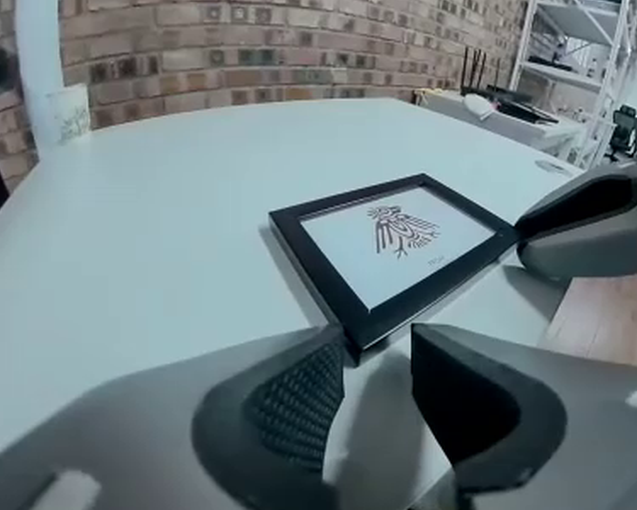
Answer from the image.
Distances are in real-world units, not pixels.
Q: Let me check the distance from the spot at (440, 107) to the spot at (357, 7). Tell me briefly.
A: That's roughly 496 millimeters.
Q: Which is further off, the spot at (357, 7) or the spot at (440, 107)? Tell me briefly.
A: The spot at (440, 107) is farther.
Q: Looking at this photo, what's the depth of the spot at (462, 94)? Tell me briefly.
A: It's roughly 878 millimeters from the lens.
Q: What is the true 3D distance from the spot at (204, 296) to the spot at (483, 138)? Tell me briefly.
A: It comes to 491 millimeters.
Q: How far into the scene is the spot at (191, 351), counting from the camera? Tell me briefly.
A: Roughly 116 millimeters from the viewpoint.
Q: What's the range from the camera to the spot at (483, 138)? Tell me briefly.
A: Close to 377 millimeters.
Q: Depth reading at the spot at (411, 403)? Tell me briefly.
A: I'd say 93 millimeters.
